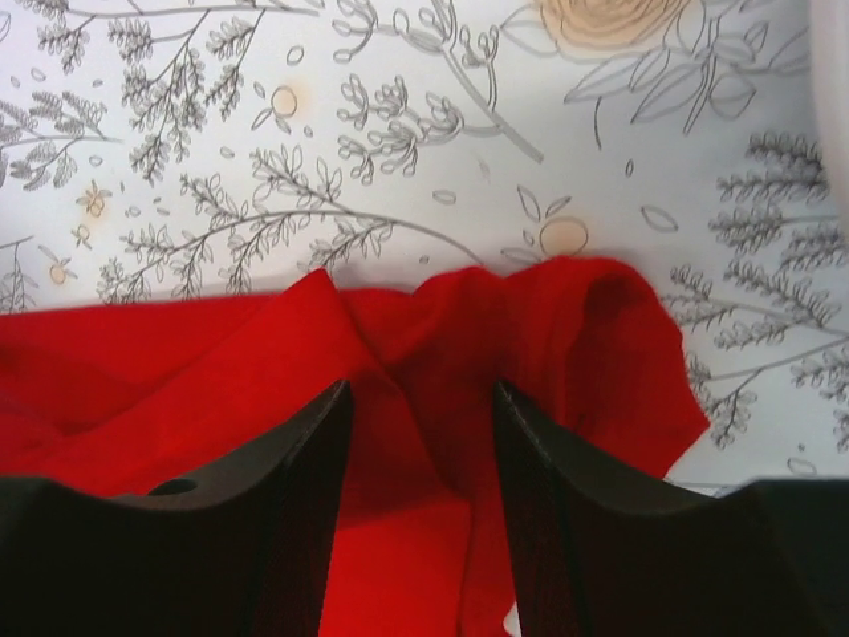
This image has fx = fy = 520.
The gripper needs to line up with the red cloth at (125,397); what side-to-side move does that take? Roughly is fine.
Around 11 centimeters to the left.

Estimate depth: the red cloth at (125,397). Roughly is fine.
I'd say 20 centimeters.

